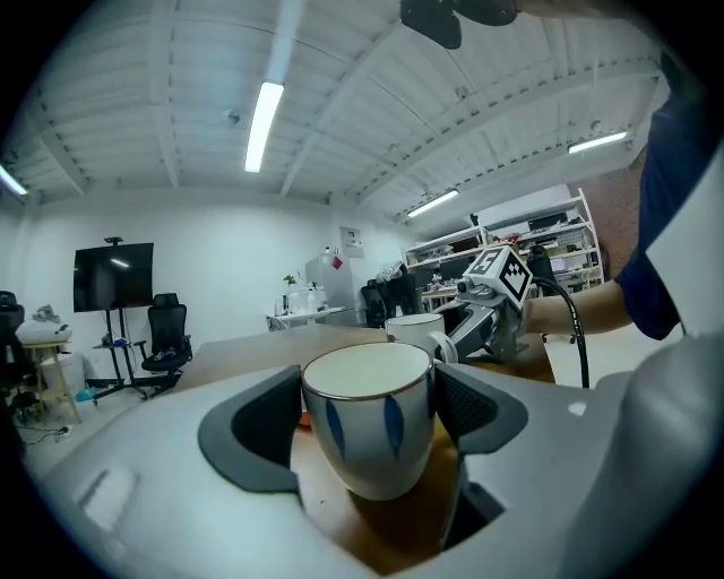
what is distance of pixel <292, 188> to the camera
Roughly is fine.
2.9 m.

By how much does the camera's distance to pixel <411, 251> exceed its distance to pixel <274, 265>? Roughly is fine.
1.7 m.

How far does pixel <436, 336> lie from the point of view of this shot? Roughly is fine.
0.2 m.

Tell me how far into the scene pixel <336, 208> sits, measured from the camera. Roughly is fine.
3.3 m.

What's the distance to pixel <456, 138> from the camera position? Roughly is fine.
1.7 m.

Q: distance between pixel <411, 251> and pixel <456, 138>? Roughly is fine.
2.7 m.

